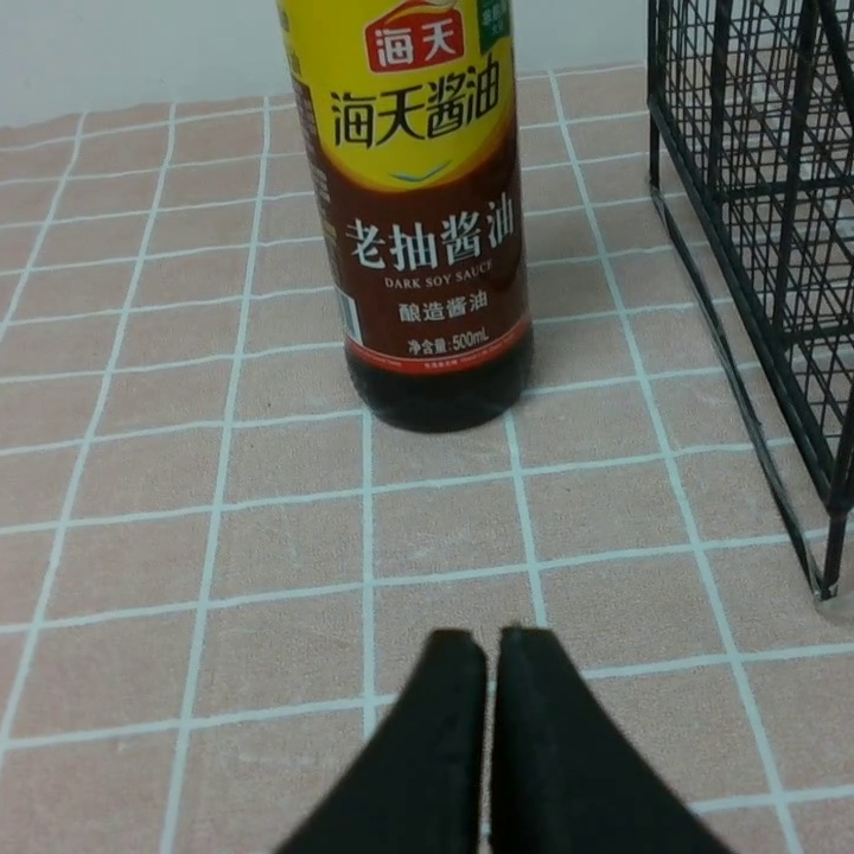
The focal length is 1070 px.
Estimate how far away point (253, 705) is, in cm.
29.7
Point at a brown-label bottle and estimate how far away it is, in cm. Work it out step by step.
Position in the image: (427, 239)
Endpoints: (319, 217), (520, 205)
Size in the image = √((520 − 319)² + (217 − 205)²) = 201 px
Physical size ≈ 6.3 cm
Depth = focal length × physical size / size in the image = 1070 × 6.3 / 201 = 33.5 cm
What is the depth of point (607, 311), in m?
0.432
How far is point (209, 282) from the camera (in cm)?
47.2
